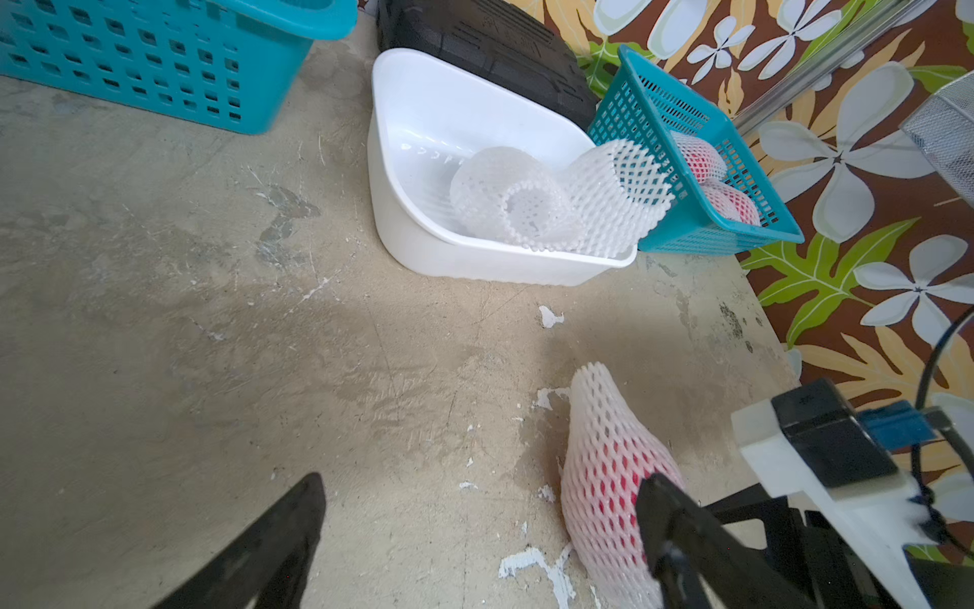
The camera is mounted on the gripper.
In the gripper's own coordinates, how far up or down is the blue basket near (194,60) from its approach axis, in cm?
It's 11.2 centimeters up in the gripper's frame.
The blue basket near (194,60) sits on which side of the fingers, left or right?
Pretty sure it's left.
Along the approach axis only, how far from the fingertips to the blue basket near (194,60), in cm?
14.2 centimeters along the approach axis.
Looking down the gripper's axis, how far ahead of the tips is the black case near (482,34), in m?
The black case near (482,34): 0.333 meters.
